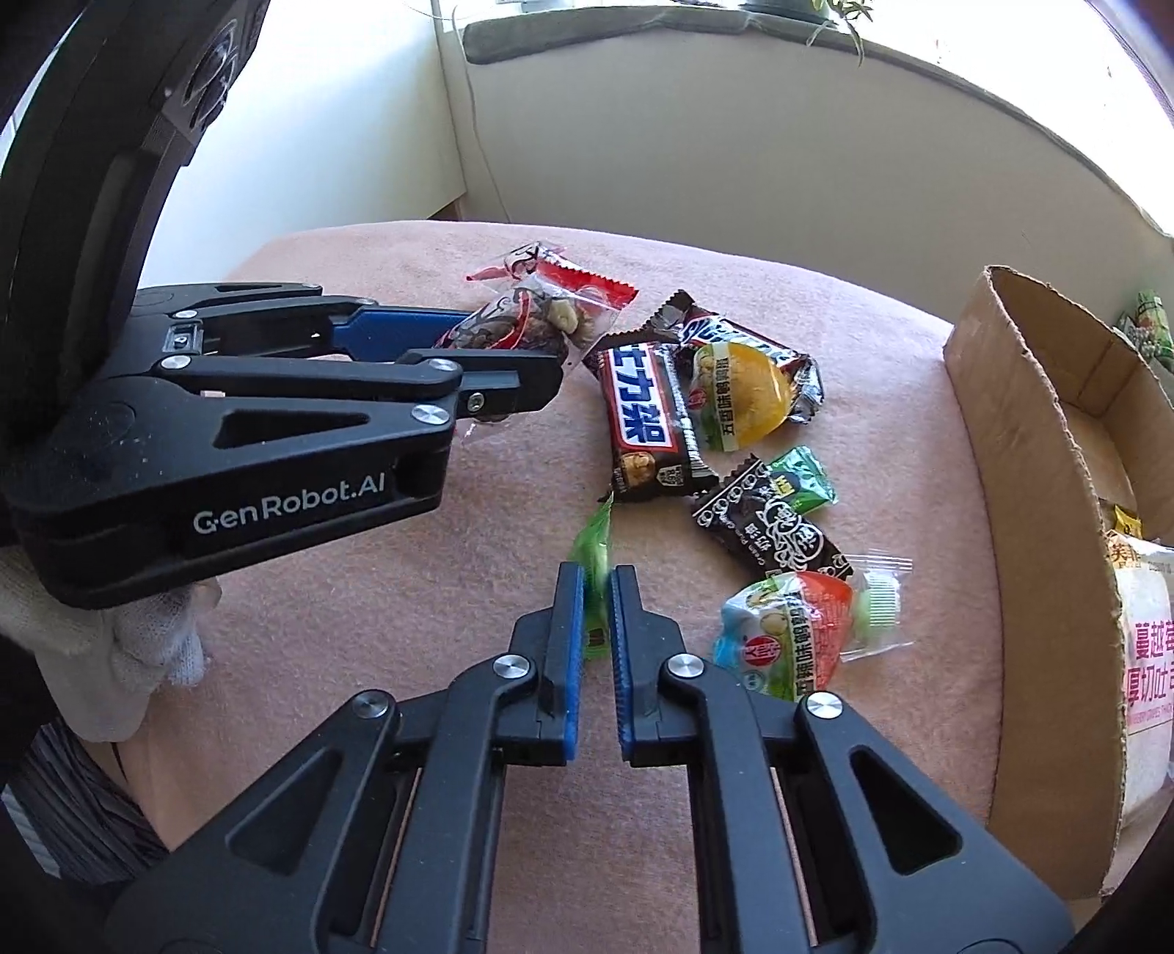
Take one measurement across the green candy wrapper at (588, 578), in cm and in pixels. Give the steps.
Actual size ≈ 4.0 cm
Edge pixels: (586, 658), (590, 517)
Size in pixels = sqrt((590 - 586)^2 + (658 - 517)^2) = 141 px
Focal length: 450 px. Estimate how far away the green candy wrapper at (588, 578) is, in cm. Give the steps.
Depth = focal length * actual size / size in pixels = 450 * 4.0 / 141 = 12.8 cm
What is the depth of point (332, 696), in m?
0.111
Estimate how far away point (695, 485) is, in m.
0.142
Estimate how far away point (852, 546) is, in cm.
13.1
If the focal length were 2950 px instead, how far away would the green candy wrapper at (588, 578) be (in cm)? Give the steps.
Depth = focal length * actual size / size in pixels = 2950 * 4.0 / 141 = 83.7 cm
